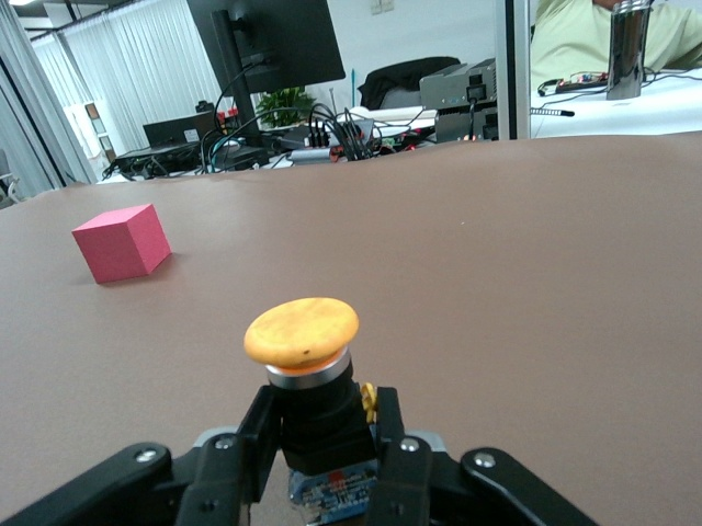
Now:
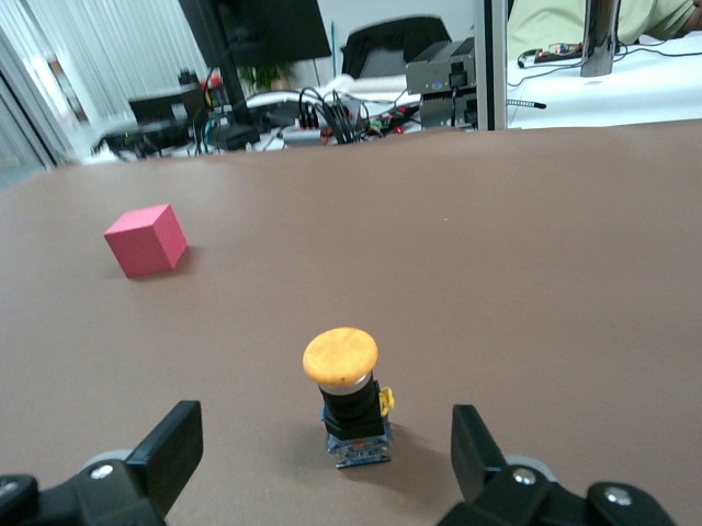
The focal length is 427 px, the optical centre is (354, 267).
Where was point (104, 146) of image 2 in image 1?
[115, 170]
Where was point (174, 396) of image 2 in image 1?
[107, 414]
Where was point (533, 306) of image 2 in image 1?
[579, 311]
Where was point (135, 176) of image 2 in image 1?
[135, 193]
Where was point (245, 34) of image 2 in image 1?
[260, 59]
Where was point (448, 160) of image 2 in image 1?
[465, 169]
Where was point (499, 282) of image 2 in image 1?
[531, 284]
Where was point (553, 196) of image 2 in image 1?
[590, 198]
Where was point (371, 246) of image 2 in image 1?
[374, 249]
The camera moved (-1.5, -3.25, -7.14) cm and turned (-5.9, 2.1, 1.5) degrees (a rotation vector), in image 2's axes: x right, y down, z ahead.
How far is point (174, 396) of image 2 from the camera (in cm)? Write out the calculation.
Same point in image 1: (107, 414)
Lens distortion: small
Corrected for the turn = (107, 414) rotated by (5.9, -2.1, -1.5) degrees = (97, 375)
Disparity in x = 97 - 174 = -77 px
Pixels from centre = 97 - 354 = -257 px
Depth = (focal length · move right - pixels from centre · move ahead) / disparity = (427 · (-1.5) - (-257) · (-7.14)) / (-77) = (-640.5 - 1834.98) / (-77) = -2475.48 / (-77) = 32.1 cm
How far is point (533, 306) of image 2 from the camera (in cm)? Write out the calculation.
Same point in image 1: (579, 311)
Lens distortion: small
Corrected for the turn = (579, 311) rotated by (5.9, -2.1, -1.5) degrees = (559, 261)
Disparity in y = 261 - 306 = -45 px
Pixels from centre = 261 - 267 = -6 px
Depth = (focal length · move down - pixels from centre · move ahead) / disparity = (427 · (-3.25) - (-6) · (-7.14)) / (-45) = (-1387.75 - 42.84) / (-45) = -1430.59 / (-45) = 31.8 cm
